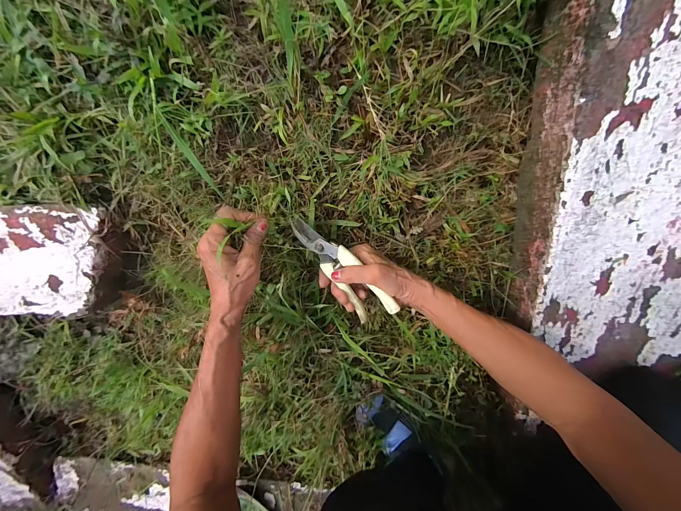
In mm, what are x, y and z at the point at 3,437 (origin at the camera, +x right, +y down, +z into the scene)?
(-608, 327, 525)

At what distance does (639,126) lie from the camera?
24.9 cm

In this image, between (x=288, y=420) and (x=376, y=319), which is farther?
(x=288, y=420)

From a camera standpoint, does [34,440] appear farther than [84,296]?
Yes

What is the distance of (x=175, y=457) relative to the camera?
281 mm

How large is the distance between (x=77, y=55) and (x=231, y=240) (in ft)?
0.81

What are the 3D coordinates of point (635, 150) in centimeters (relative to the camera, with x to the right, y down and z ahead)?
(25.9, -9.2, 25.6)

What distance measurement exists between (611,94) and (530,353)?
239 mm

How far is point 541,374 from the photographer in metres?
0.29

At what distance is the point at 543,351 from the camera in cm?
29.4

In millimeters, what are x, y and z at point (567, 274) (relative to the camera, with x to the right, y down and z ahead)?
(250, 21, 320)

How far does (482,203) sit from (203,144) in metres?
0.34

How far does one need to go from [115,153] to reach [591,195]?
505 mm

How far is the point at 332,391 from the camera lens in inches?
18.95

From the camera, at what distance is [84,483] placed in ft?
1.88

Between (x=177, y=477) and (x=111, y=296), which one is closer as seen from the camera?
(x=177, y=477)

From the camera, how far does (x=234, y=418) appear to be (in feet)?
1.02

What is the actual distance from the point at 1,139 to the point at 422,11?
0.48 m

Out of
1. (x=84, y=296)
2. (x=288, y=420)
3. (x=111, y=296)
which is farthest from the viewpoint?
(x=288, y=420)

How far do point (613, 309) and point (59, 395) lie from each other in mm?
871

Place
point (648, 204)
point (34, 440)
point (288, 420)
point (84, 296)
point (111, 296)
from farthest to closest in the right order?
1. point (34, 440)
2. point (288, 420)
3. point (111, 296)
4. point (84, 296)
5. point (648, 204)

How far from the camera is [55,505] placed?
1.983ft

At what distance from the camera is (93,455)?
0.57 meters
